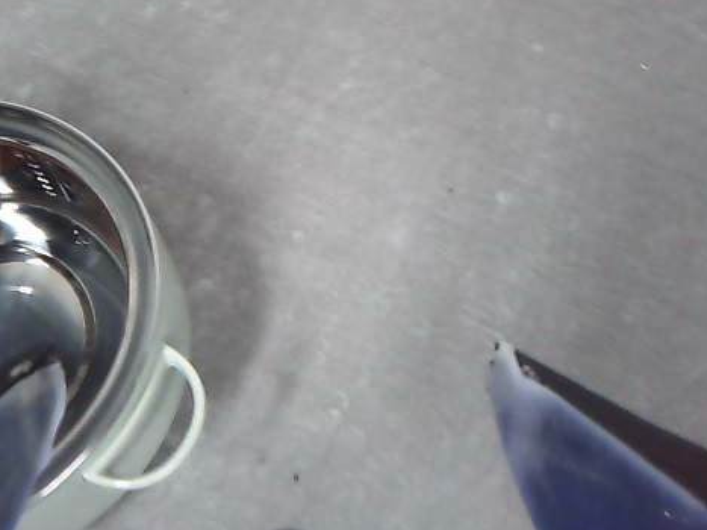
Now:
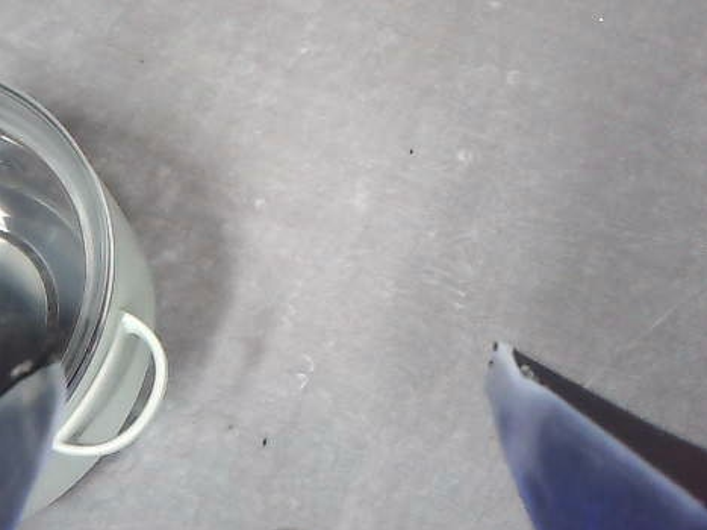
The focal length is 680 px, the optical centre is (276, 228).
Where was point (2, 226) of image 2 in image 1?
[44, 250]
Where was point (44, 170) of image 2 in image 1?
[94, 198]
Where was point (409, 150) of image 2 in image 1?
[448, 189]
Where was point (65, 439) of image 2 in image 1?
[101, 471]
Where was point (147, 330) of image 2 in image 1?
[186, 364]
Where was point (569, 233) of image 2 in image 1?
[609, 280]
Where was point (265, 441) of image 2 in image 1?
[297, 477]
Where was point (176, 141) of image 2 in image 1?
[217, 171]
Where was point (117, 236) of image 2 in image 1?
[162, 269]
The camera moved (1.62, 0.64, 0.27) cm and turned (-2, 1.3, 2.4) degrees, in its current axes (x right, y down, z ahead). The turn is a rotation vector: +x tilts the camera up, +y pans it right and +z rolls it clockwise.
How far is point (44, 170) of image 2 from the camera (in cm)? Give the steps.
In image 1: (94, 198)
Lens distortion: small
Without the rotation = (94, 198) rotated by (2, -1.3, -2.4) degrees = (75, 182)
Disparity in x = 75 - 44 = 31 px
Pixels from centre = 75 - 276 = -201 px
Depth = (focal length × move right - pixels from centre × move ahead) / disparity = (680 × 1.62 - (-201) × 0.27) / 31 = (1101.6 - (-54.27)) / 31 = 1155.87 / 31 = 37.3 cm
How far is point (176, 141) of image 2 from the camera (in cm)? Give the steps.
In image 1: (217, 171)
Lens distortion: small
Without the rotation = (217, 171) rotated by (2, -1.3, -2.4) degrees = (198, 150)
Disparity in x = 198 - 176 = 22 px
Pixels from centre = 198 - 276 = -78 px
Depth = (focal length × move right - pixels from centre × move ahead) / disparity = (680 × 1.62 - (-78) × 0.27) / 22 = (1101.6 - (-21.06)) / 22 = 1122.66 / 22 = 51.0 cm
